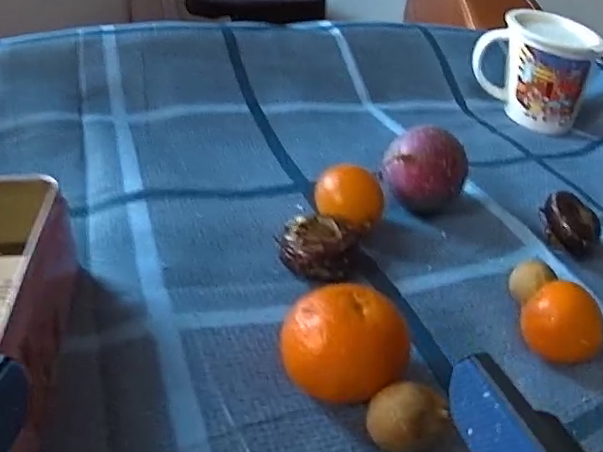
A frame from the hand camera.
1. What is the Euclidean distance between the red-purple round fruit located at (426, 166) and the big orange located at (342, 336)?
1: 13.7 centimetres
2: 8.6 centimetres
1
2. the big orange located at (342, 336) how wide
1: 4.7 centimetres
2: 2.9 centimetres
1
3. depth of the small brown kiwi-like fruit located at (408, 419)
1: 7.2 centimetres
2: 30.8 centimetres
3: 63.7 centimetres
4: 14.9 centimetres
4
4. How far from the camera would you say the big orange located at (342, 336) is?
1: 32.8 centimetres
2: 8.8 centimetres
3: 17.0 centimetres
3
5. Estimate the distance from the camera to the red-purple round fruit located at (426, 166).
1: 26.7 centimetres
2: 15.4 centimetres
1
